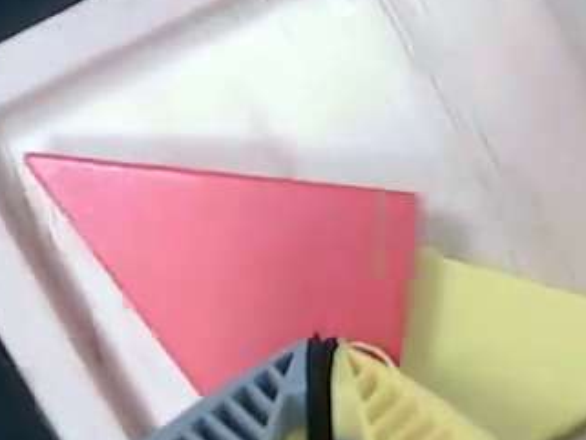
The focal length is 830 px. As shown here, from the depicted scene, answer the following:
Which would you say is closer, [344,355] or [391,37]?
[344,355]

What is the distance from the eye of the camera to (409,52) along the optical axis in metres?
0.156

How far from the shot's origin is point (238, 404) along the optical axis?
4.29 inches

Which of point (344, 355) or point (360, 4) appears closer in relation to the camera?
point (344, 355)

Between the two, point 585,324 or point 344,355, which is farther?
point 585,324

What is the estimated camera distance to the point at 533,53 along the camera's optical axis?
0.154 m

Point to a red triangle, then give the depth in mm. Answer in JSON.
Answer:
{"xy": [260, 260], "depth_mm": 150}

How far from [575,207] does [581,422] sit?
0.133ft

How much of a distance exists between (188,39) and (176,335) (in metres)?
0.054

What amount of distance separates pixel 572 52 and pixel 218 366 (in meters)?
0.087

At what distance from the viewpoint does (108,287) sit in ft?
0.510

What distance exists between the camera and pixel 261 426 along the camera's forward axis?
0.360ft

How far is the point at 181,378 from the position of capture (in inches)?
6.07

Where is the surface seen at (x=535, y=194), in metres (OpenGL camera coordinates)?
(0.046, 0.005, -0.154)

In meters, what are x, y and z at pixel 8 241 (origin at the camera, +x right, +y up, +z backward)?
(-0.050, -0.004, -0.152)

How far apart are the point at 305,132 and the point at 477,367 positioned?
0.055 meters

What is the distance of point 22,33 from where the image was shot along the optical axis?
153 millimetres

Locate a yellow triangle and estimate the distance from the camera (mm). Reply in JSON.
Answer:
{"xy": [541, 353], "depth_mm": 152}

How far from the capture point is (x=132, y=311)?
6.11 inches
